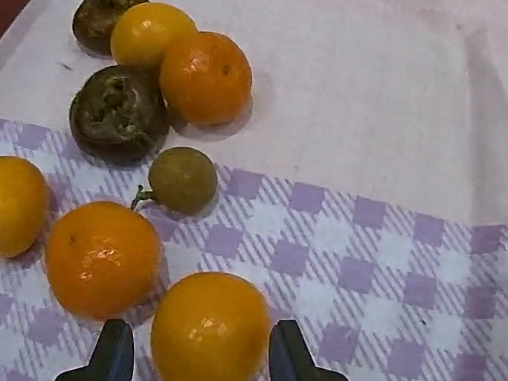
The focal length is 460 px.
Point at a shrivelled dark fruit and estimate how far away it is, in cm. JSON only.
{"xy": [117, 113], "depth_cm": 17.6}
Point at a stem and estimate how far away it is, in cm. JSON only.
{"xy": [144, 196], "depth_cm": 17.2}
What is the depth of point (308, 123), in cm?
18.8
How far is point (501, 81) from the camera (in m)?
0.175
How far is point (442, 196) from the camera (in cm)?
16.5
